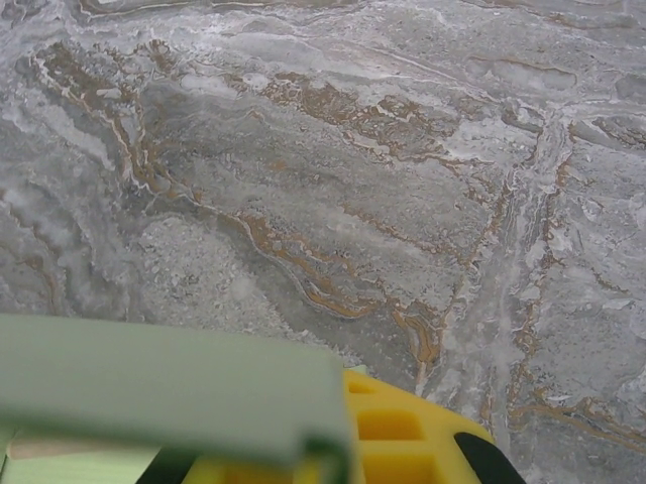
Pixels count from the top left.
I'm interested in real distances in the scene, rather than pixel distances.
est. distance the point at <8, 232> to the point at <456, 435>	251 mm
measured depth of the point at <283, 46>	262 mm
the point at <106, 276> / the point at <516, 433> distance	215 mm
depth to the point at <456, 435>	63 mm
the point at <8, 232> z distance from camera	216 mm
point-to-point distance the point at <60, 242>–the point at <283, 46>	182 mm
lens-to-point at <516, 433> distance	177 mm
